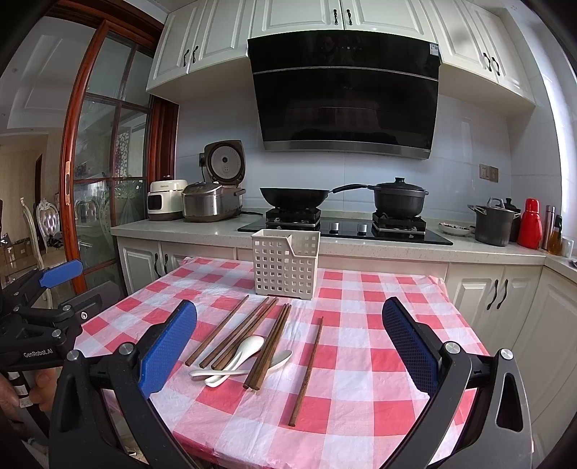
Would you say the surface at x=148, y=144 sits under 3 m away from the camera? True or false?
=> True.
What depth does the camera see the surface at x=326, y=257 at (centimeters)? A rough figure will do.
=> Approx. 69 cm.
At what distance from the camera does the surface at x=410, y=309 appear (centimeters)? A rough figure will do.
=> Approx. 44 cm.
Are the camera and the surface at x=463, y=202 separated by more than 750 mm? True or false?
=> True.
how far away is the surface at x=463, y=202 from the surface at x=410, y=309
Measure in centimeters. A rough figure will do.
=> Approx. 106 cm.
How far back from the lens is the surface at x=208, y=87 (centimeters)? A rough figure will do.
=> Approx. 111 cm.
